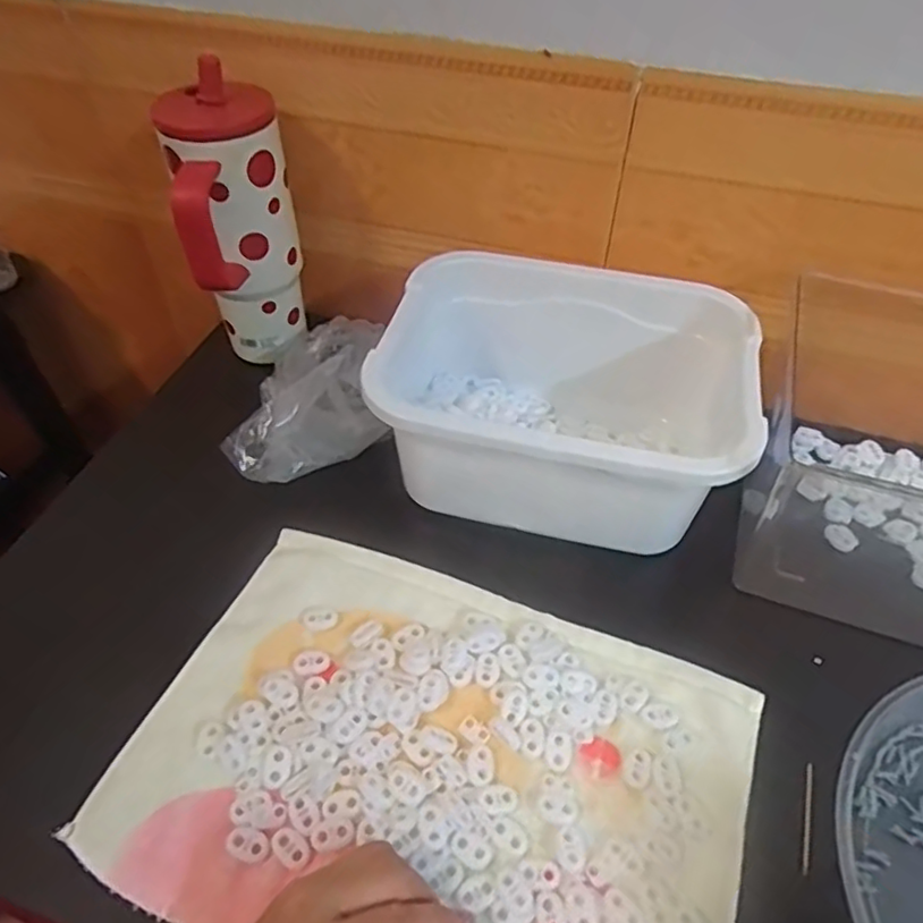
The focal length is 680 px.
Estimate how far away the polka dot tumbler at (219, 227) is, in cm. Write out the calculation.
Edges: (201, 55), (268, 364)
True span: about 24.9 cm
Apparent span = sqrt((268 - 201)^2 + (364 - 55)^2) = 316 px
Distance from the camera = focal length * true span / apparent span = 680 * 24.9 / 316 = 53.6 cm
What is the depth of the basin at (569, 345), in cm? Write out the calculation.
Edges: (366, 404), (763, 404)
True span: about 29.0 cm
Apparent span = 763 - 366 = 397 px
Distance from the camera = focal length * true span / apparent span = 680 * 29.0 / 397 = 49.7 cm
